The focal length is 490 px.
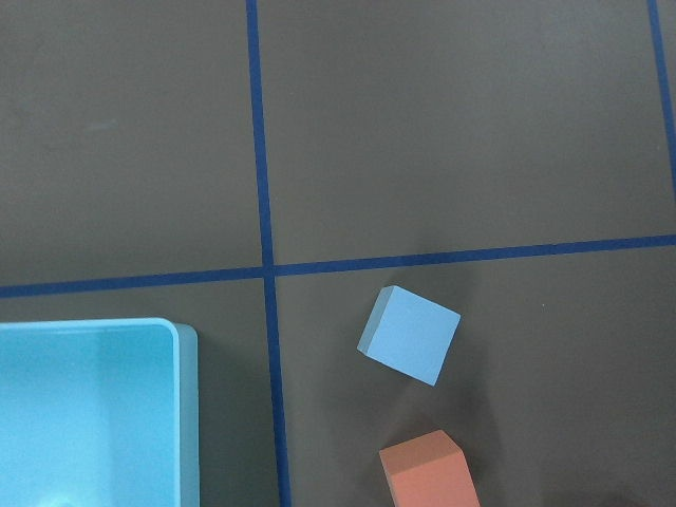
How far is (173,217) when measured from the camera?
441mm

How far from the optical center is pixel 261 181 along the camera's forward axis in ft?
1.472

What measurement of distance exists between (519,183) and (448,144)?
3.01 inches

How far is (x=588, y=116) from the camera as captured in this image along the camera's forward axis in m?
0.473

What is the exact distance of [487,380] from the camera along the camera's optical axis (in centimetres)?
44.6

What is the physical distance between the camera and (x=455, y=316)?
0.390 metres

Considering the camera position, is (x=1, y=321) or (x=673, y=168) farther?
(x=673, y=168)

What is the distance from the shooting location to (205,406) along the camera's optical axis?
0.428 m

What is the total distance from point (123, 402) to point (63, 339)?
0.248 ft

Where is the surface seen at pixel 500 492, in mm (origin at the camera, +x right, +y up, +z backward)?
(145, -212, -437)

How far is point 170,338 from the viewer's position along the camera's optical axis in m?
0.430

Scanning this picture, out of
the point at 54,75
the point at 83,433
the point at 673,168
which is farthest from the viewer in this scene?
the point at 673,168

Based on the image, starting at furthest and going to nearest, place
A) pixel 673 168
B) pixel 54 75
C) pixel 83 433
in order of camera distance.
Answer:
pixel 673 168
pixel 54 75
pixel 83 433

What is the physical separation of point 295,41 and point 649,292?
1.342ft

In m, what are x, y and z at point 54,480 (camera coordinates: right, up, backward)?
(-0.240, -0.190, -0.412)

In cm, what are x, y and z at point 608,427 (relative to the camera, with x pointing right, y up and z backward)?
(24.9, -15.8, -44.9)

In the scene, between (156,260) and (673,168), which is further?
(673,168)

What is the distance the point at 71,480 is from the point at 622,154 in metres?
0.580

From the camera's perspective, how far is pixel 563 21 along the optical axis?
1.574ft

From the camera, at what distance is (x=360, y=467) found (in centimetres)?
43.2

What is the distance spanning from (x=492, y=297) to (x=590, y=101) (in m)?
0.215

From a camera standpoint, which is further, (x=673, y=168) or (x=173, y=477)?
(x=673, y=168)

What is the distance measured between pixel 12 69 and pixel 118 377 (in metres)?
0.296
